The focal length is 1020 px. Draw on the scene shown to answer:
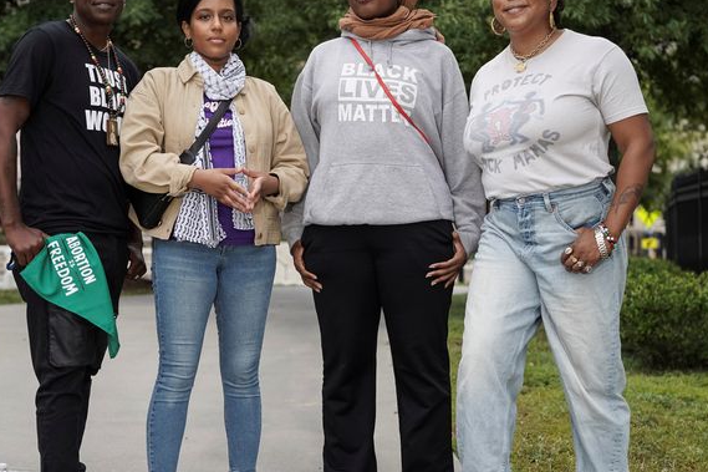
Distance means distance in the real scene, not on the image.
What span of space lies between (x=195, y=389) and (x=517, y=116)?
4.31 metres

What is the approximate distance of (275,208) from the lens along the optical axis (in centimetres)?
390

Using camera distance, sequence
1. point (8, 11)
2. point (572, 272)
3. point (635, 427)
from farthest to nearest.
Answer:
point (8, 11) > point (635, 427) > point (572, 272)

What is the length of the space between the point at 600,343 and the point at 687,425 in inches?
104

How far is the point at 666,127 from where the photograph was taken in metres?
31.9

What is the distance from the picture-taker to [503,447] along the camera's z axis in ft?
12.1

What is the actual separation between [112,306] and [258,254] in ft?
1.93

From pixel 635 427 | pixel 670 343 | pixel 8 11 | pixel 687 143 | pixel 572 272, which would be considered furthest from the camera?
pixel 687 143

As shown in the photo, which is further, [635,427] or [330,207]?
[635,427]

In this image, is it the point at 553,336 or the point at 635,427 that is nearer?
the point at 553,336

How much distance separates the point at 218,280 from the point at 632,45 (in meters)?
8.23

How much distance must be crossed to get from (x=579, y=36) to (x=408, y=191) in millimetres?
819

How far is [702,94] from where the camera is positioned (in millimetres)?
14543

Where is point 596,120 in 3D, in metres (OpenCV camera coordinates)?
(0.85, -0.40, 3.56)

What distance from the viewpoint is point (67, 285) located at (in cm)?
356

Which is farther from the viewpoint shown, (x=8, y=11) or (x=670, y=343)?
(x=8, y=11)

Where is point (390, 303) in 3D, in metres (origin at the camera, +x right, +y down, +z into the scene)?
(0.14, 0.25, 3.83)

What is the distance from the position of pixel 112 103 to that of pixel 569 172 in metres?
1.69

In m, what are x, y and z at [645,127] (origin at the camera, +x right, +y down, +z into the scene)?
(1.00, -0.37, 3.52)

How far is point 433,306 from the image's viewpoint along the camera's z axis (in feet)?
12.5

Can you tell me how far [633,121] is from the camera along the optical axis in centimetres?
351

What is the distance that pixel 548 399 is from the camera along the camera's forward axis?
6.76 meters

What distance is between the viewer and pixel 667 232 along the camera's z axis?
21.8 meters
